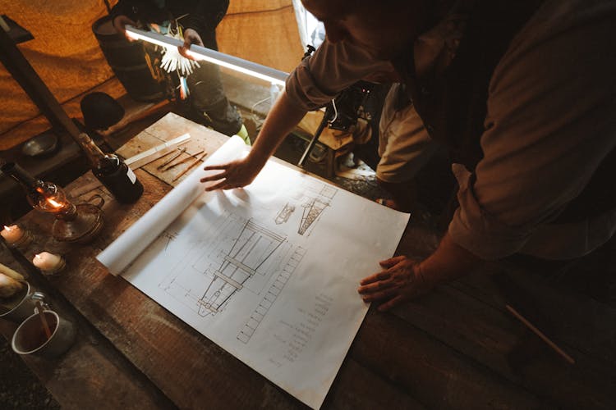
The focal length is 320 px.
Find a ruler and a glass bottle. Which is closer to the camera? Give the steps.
Ruler: pixel (137, 161), depth: about 95.4 cm
Glass bottle: pixel (112, 172), depth: about 79.0 cm
Compare the depths: 79.0 < 95.4
Answer: glass bottle
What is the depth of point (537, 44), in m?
0.386
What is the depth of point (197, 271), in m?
0.718
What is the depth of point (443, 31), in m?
0.461
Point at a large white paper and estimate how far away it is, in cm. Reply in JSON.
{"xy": [268, 270], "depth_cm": 70.7}
